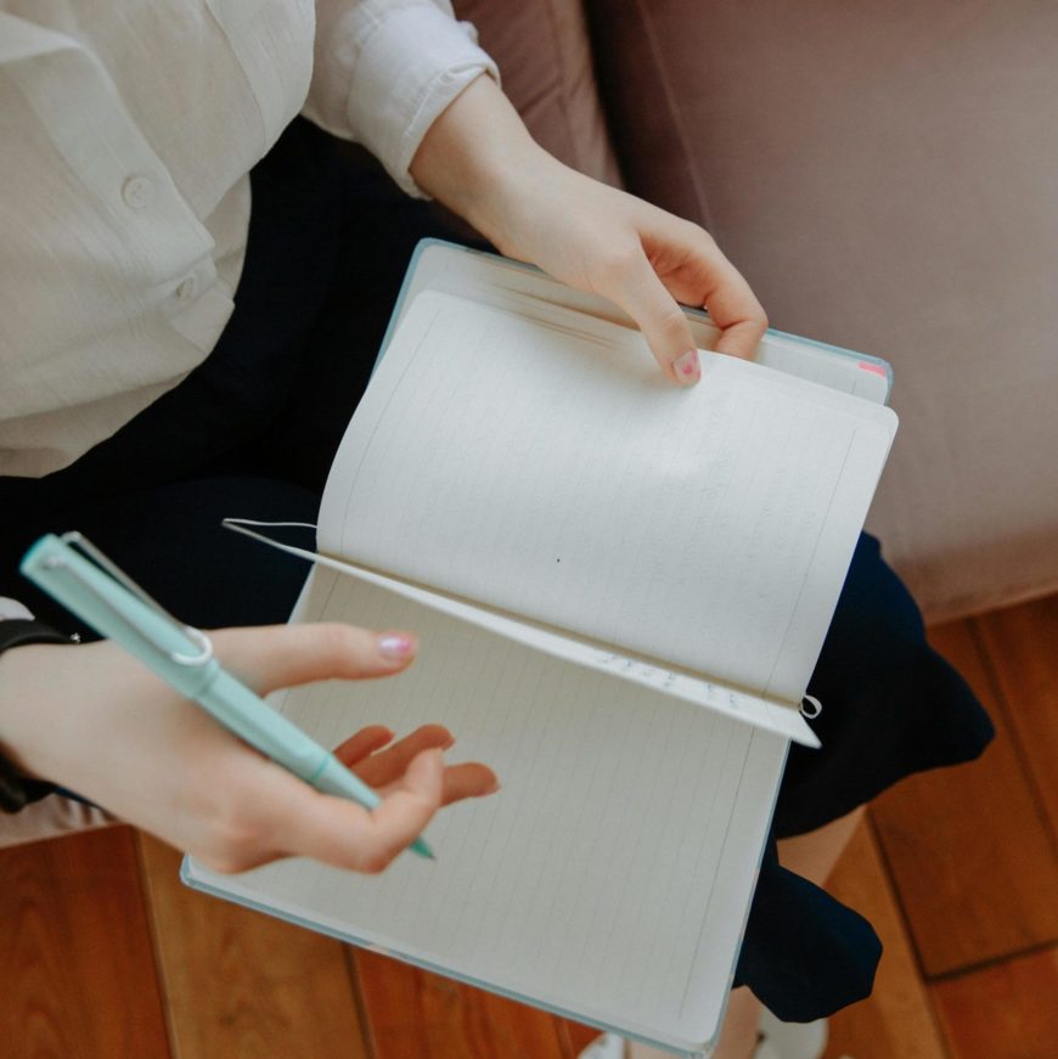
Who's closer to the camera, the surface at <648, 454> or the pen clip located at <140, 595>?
the pen clip located at <140, 595>
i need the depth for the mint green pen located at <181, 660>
approximately 41 cm
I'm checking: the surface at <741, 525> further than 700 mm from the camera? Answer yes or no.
no
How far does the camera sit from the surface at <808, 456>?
approximately 55 cm
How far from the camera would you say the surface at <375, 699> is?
approximately 57 cm
